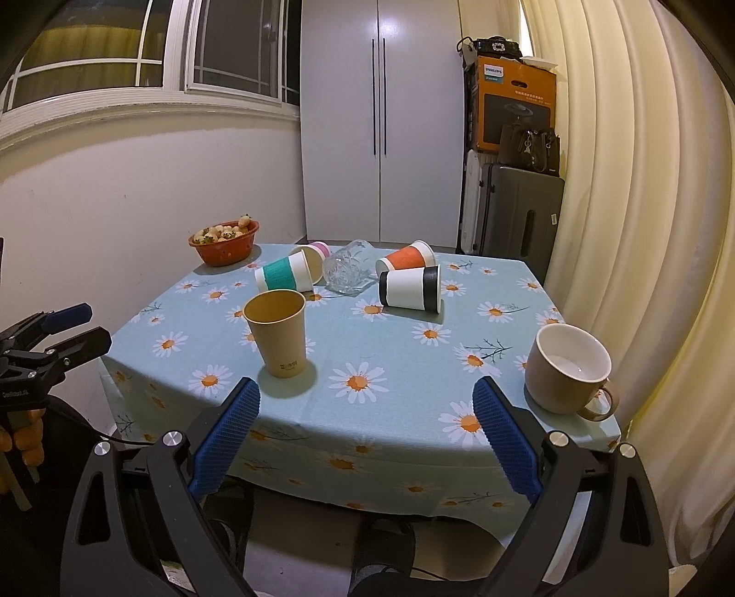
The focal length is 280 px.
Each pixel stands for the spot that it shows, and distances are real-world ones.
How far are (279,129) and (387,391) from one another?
158.6 centimetres

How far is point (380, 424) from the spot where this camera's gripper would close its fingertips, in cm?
15.7

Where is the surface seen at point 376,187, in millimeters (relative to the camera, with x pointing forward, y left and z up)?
(1634, -78, 726)

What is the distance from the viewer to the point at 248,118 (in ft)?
3.382

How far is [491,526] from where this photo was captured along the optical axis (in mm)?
319

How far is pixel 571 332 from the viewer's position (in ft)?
0.895

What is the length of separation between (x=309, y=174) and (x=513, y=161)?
122.1cm

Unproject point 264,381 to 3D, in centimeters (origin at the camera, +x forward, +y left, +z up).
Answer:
(31.3, 11.8, -9.0)

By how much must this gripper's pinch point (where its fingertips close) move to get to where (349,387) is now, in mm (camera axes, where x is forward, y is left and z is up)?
(177, 17, -56)

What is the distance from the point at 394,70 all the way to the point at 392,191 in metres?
0.789

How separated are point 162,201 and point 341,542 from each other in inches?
41.92

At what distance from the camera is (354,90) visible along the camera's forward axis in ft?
4.349

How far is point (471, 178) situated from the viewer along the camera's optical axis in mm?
1420

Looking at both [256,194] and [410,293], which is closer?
[410,293]

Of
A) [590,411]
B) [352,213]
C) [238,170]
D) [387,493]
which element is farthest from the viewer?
[352,213]

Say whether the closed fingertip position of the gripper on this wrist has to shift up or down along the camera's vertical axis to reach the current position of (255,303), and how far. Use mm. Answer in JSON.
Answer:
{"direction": "up", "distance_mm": 39}

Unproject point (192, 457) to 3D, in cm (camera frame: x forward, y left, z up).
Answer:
(6.2, 5.0, -4.4)

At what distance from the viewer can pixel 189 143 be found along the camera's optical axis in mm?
742

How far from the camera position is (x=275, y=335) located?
27.9 centimetres

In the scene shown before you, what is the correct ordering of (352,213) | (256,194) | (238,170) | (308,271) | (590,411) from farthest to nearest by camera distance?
(352,213) → (256,194) → (238,170) → (308,271) → (590,411)

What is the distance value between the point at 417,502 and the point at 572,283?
1.099 m

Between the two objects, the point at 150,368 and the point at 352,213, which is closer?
the point at 150,368

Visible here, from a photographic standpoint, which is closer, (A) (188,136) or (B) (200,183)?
(A) (188,136)

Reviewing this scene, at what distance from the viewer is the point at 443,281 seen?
0.525 m

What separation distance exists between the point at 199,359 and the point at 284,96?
1.647 meters

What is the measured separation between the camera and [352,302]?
465 mm

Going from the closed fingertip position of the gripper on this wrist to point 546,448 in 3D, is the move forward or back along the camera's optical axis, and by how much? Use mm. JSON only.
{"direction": "back", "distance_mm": 67}
